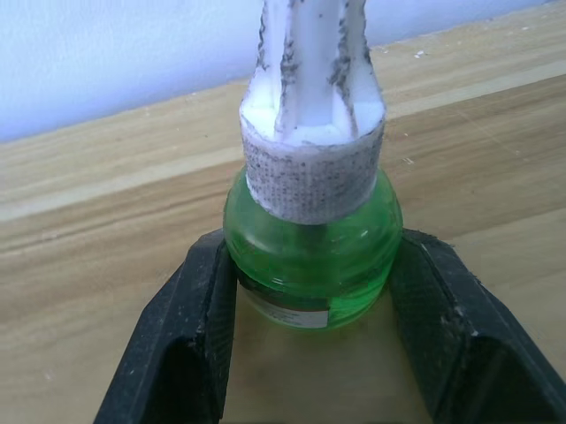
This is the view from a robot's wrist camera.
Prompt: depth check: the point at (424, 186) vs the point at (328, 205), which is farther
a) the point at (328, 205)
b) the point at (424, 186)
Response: b)

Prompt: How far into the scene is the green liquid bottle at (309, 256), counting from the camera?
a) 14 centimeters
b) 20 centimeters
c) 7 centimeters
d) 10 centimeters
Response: c)

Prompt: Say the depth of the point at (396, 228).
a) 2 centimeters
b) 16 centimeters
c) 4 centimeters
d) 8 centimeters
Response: d)

